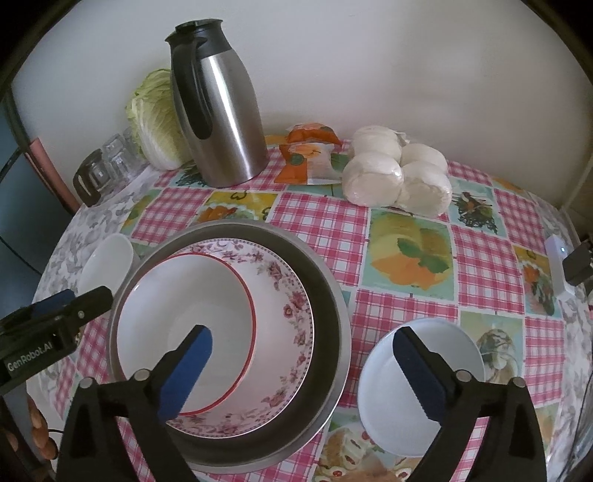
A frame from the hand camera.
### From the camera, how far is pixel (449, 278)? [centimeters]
22.8 cm

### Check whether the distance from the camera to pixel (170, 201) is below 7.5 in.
no

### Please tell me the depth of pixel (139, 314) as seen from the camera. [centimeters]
14.7 cm

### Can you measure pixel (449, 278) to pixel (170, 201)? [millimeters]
435 mm

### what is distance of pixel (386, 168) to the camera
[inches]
9.2 in

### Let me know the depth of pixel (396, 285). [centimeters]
23.3 cm

